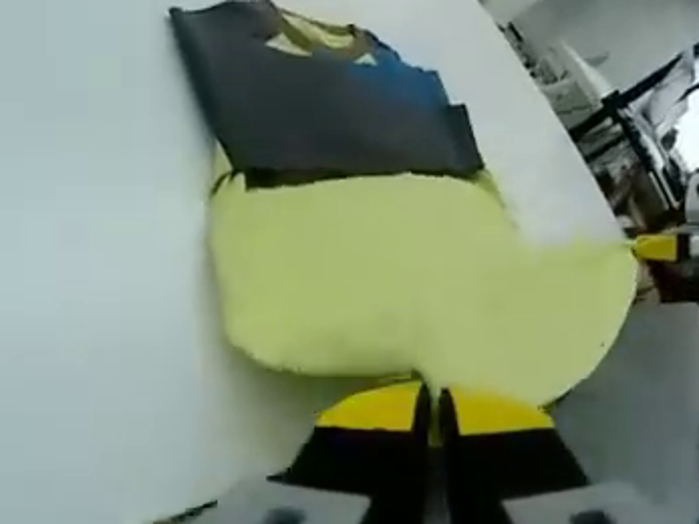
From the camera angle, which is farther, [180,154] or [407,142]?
[407,142]

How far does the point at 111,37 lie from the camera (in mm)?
243

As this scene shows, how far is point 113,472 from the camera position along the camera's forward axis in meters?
0.153

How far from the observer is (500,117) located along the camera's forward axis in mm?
604

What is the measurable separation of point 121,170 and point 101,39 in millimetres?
114

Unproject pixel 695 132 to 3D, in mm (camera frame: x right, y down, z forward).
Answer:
(3447, -1239, 3068)

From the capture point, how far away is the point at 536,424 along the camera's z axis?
0.091 meters

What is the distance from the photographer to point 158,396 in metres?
0.184

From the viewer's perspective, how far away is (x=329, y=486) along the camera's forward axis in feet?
0.248

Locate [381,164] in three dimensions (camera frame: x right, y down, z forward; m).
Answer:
(0.025, -0.078, 0.335)

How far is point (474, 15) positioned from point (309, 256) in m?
0.856

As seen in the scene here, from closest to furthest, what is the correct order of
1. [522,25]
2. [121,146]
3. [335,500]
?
[335,500] < [121,146] < [522,25]

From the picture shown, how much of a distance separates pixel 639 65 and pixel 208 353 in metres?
4.965

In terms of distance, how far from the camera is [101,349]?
177 mm

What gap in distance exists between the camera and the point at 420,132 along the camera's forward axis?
396 millimetres

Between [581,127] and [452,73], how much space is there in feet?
2.262

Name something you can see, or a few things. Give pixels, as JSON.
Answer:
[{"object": "garment", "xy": [371, 250]}]

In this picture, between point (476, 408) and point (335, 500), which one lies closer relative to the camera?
point (335, 500)
